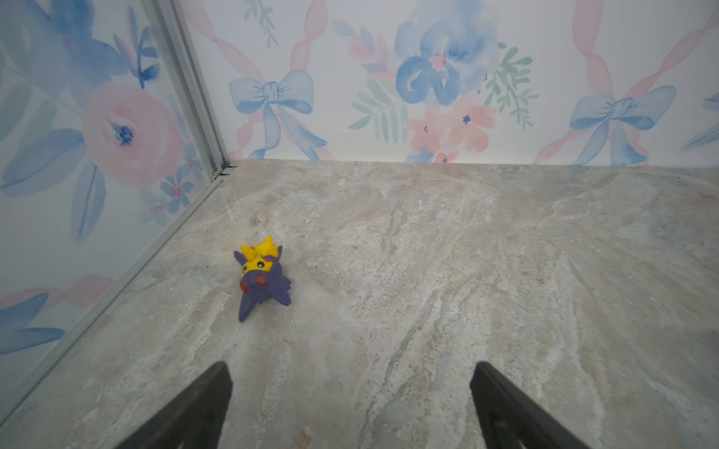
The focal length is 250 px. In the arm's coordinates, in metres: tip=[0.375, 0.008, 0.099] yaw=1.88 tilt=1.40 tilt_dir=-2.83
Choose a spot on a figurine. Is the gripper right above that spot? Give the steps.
Figurine: pixel (263, 283)
Spot straight below the gripper: (358, 448)
Error right in the image ≈ -0.075 m
Error up in the image ≈ 0.092 m
Image right, in the arm's axes = (cos(yaw), sin(yaw)) = (cos(1.88), sin(1.88)) = (-0.304, 0.953)
Image up, in the arm's axes = (-sin(yaw), cos(yaw)) = (-0.953, -0.304)
Move = error right × image right + error up × image up = -0.075 × (-0.304, 0.953) + 0.092 × (-0.953, -0.304) = (-0.065, -0.099) m
Goal = tip + move = (0.375, 0.008) + (-0.065, -0.099) = (0.310, -0.091) m
Length of the move = √((-0.065)² + (-0.099)²) = 0.118 m
Lined up (within 0.02 m)? 0.118 ≥ 0.02, so no
